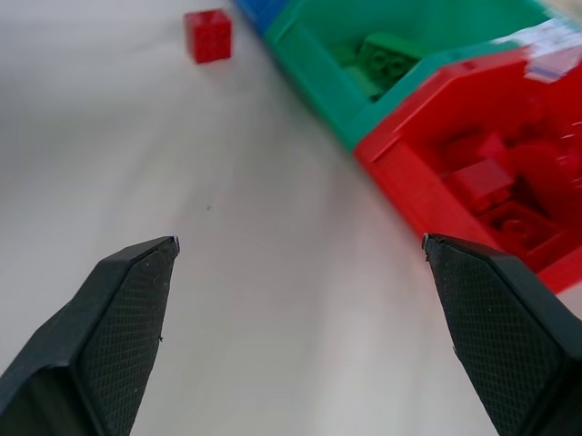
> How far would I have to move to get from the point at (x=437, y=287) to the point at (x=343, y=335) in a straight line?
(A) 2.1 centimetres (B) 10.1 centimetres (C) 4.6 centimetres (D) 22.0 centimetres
(B)
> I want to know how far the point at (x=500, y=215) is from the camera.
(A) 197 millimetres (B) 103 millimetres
(A)
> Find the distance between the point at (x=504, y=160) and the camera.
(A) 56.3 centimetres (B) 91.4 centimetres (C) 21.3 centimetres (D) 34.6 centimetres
(C)
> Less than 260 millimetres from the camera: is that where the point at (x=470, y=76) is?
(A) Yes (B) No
(A)
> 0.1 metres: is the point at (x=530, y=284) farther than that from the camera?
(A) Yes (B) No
(B)
